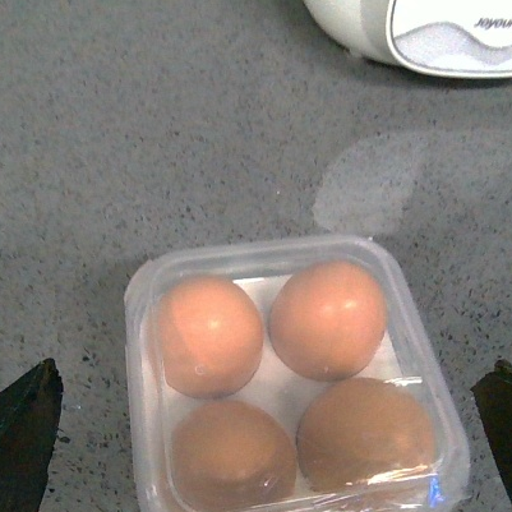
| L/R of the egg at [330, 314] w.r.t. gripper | right |
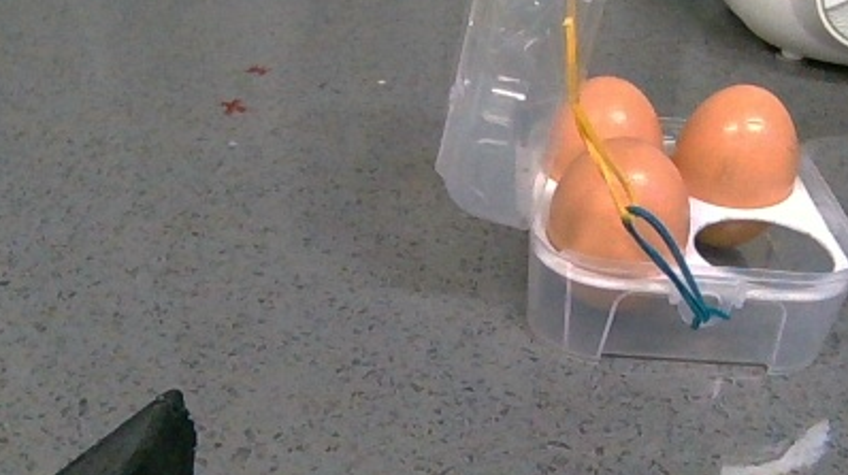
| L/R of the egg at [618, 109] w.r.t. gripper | right |
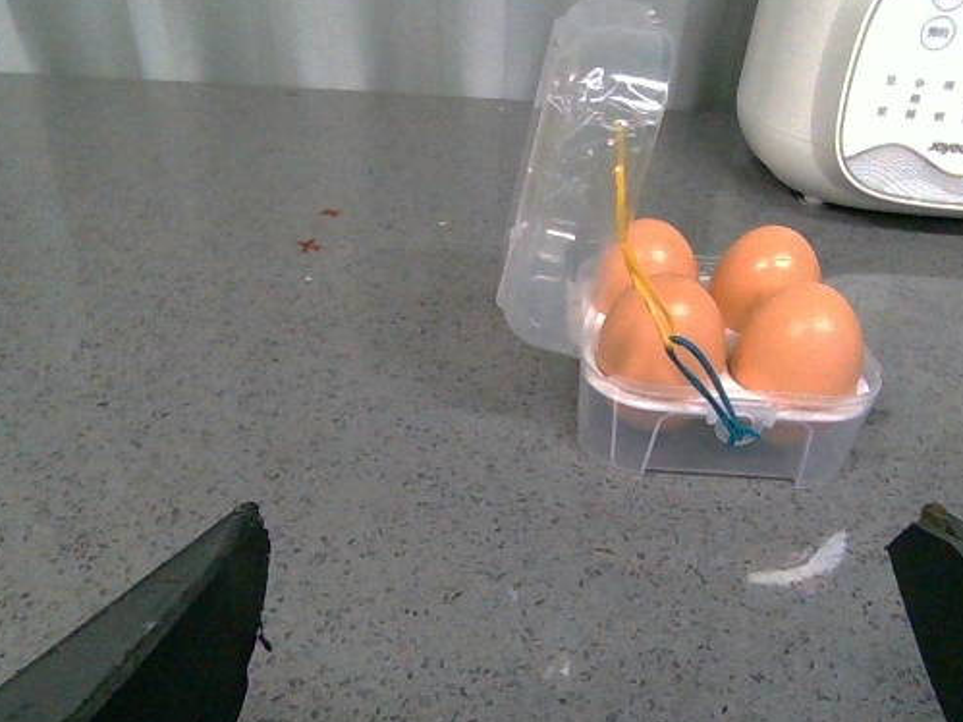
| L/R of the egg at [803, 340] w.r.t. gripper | right |
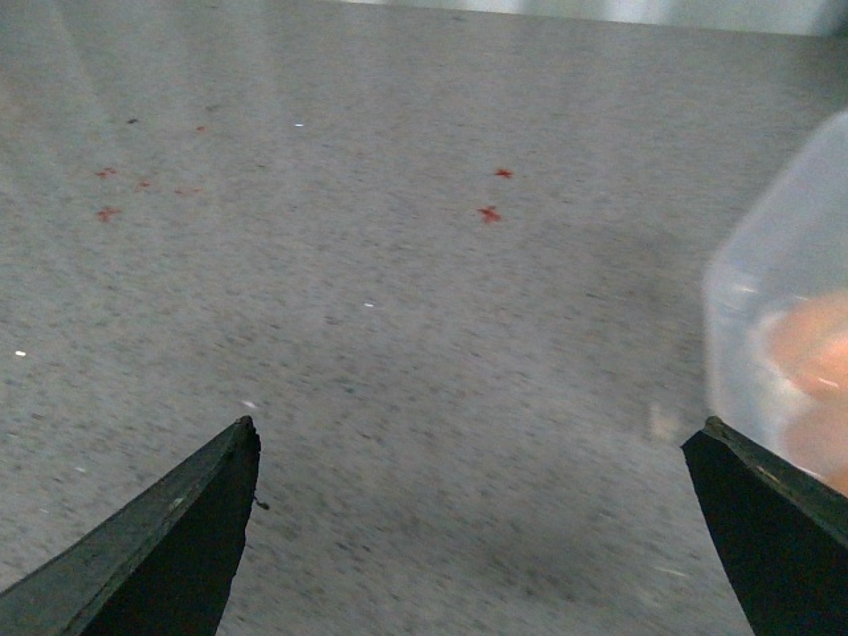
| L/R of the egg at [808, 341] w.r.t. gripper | right |
